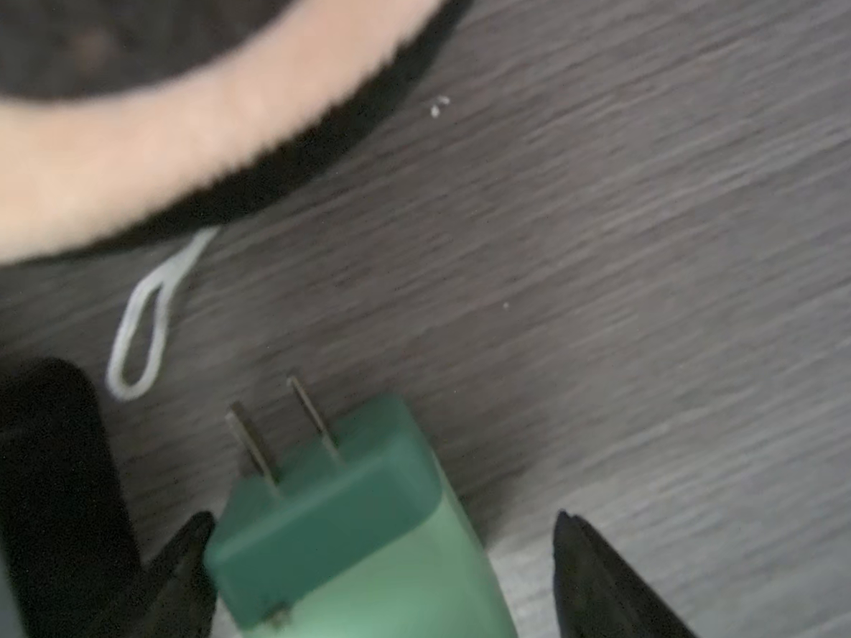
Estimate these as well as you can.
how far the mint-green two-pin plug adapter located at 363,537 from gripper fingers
17 mm

